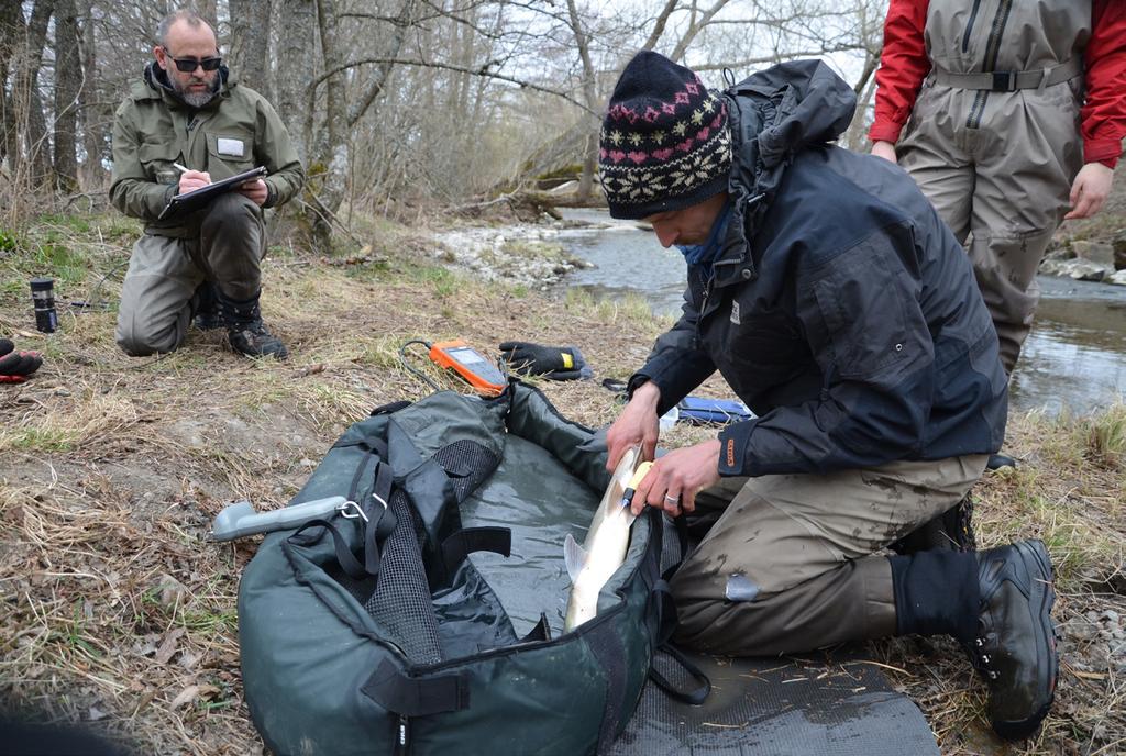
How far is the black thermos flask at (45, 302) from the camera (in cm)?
419.1
